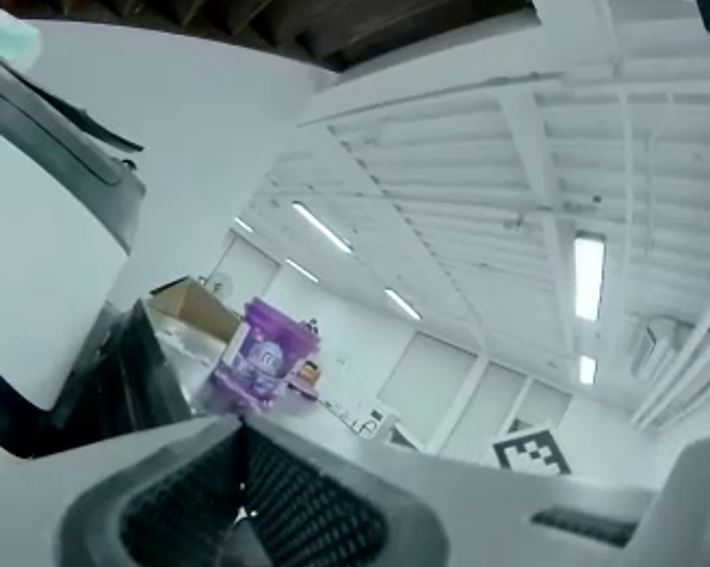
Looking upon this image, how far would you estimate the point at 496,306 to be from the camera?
4.581 meters

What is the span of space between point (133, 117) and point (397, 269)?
433.5 centimetres

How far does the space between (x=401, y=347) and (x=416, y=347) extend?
12.89 inches

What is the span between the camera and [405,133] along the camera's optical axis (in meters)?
2.385

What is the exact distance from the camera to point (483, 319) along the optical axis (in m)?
5.286

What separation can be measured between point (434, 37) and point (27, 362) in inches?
76.75

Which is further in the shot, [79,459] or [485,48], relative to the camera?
[485,48]

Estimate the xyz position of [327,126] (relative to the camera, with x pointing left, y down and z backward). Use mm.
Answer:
(176, -1359, -2684)

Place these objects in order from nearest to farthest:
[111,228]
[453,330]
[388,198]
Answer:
[111,228]
[388,198]
[453,330]

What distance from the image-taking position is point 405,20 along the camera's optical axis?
1.424 metres

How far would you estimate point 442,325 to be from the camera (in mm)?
6249

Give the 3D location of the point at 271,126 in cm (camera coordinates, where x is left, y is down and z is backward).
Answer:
(43.6, -90.9, -171.1)

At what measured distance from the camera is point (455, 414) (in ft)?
19.297

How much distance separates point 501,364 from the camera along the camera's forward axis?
234.04 inches

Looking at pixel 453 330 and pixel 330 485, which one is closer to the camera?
pixel 330 485

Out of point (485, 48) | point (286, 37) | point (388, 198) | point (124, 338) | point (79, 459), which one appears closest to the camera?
point (79, 459)

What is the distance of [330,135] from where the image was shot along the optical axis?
273.5 cm

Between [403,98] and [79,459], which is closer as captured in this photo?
[79,459]

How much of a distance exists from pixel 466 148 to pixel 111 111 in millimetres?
2220

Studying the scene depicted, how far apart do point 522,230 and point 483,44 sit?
128.7 cm

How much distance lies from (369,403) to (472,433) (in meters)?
1.888

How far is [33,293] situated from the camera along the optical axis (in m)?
0.245

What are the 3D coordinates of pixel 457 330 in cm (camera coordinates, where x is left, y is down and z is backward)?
(-182.3, 81.6, -601.2)
